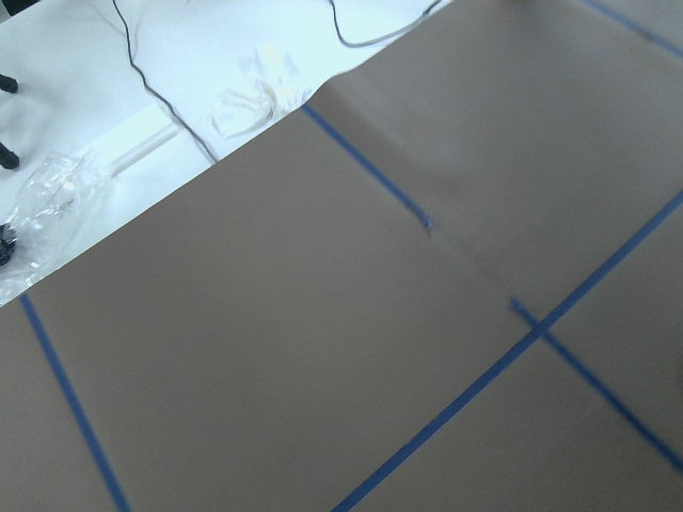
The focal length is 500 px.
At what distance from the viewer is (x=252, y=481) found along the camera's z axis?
17.55 inches

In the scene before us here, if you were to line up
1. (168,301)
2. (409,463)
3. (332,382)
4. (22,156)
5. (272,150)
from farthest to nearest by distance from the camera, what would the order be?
(22,156) > (272,150) > (168,301) > (332,382) > (409,463)

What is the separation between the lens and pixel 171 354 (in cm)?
50.8

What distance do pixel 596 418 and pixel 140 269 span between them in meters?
0.494

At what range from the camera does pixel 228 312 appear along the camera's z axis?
529mm

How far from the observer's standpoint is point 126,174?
0.757 meters

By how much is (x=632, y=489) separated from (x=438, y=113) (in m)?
0.474

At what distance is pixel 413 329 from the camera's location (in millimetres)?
513

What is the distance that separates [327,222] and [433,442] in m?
0.266

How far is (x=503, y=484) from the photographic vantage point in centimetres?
43.8

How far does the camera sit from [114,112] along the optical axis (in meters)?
0.848

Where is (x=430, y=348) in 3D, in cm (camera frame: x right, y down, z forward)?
(9.0, 9.0, 50.2)

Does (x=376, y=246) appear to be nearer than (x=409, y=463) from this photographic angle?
No

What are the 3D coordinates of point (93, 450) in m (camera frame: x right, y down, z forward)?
(-0.232, 0.180, 0.463)

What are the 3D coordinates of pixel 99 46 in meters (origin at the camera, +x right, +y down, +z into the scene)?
(-0.461, -0.405, 0.943)

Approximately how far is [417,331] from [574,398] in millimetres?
160

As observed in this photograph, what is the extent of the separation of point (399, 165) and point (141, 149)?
42.4 centimetres

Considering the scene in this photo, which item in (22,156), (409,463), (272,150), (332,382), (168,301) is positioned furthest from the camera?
(22,156)

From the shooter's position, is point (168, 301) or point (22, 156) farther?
point (22, 156)

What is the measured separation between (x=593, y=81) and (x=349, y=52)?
423mm

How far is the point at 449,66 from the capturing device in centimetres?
70.4

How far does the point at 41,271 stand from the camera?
0.699m

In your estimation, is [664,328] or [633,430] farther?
[664,328]
